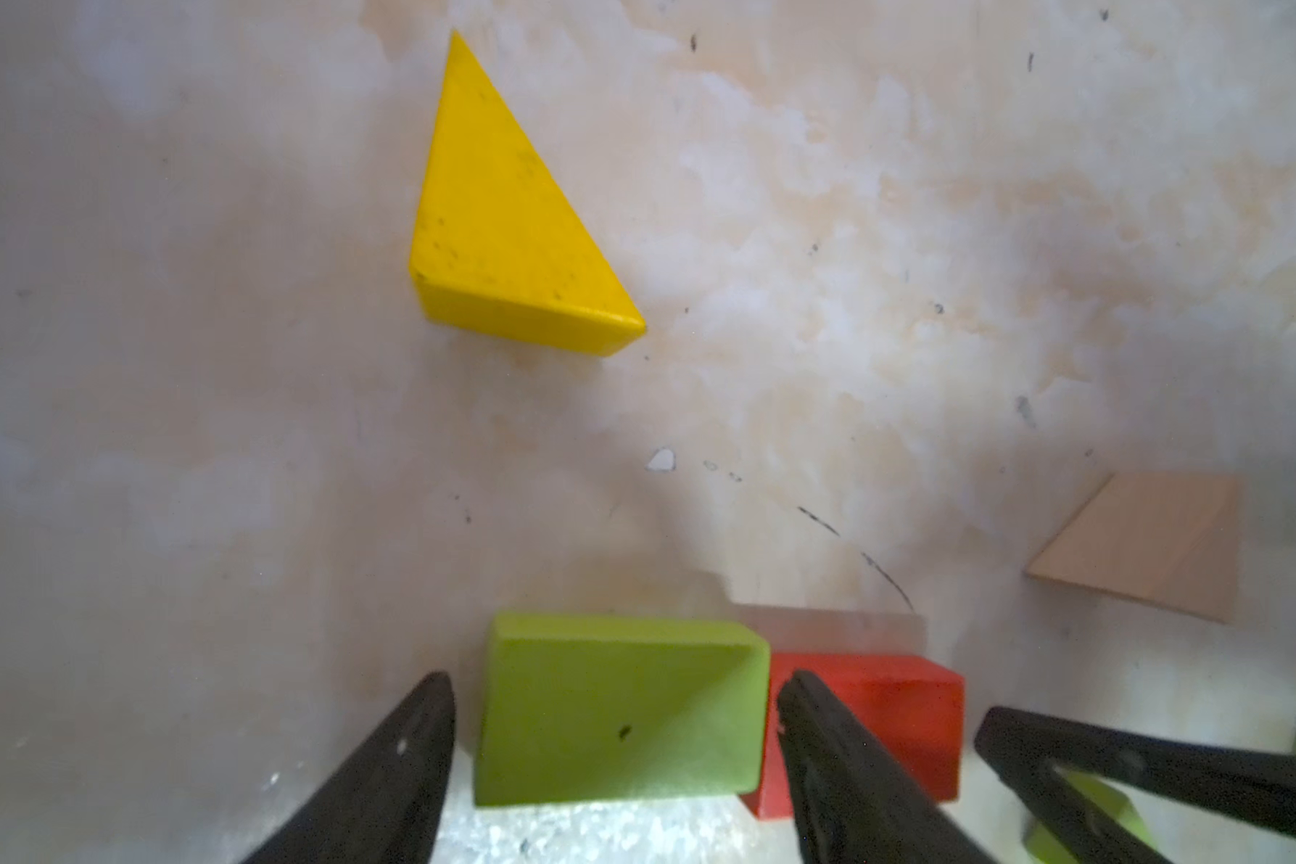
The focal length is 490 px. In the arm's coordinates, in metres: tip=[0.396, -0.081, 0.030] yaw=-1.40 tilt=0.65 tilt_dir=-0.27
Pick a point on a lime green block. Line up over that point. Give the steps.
Lime green block: at (620, 709)
Where the gripper would land: (613, 697)
Gap right in the picture: about 0.002 m
Gap up in the picture: about -0.002 m
Picture right, in the arm's axes = (cos(yaw), sin(yaw)) = (cos(-1.40), sin(-1.40)) = (0.170, -0.985)
Picture up, in the arm's axes = (-sin(yaw), cos(yaw)) = (0.985, 0.170)
Move = gap right * picture right + gap up * picture up = 0.002 * (0.170, -0.985) + (-0.002) * (0.985, 0.170) = (-0.002, -0.002) m
Goal = tip + move = (0.396, -0.081) + (-0.002, -0.002) = (0.394, -0.083) m
Length of the move = sqrt((-0.002)^2 + (-0.002)^2) = 0.003 m
Already lined up (within 0.02 m)? 0.003 < 0.02, so yes
